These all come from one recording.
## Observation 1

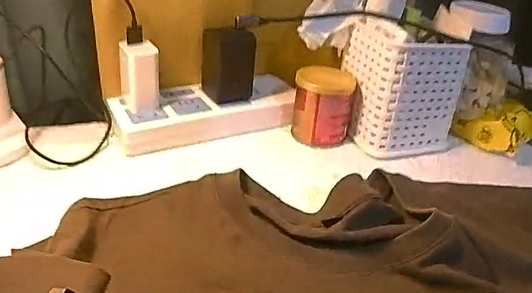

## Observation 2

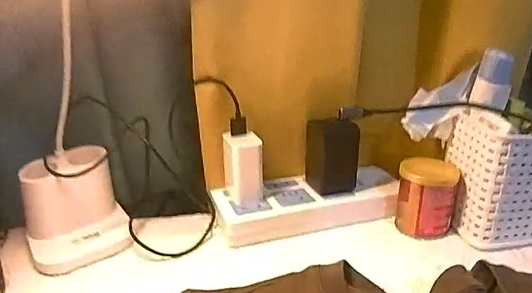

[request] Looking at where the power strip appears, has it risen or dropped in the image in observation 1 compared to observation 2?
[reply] risen
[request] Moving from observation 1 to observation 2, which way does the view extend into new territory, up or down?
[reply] up
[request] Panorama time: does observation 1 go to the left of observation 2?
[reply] no
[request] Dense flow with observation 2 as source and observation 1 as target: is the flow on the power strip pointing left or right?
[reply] left
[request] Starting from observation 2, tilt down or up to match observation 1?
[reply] down
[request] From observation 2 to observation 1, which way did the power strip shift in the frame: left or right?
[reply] left
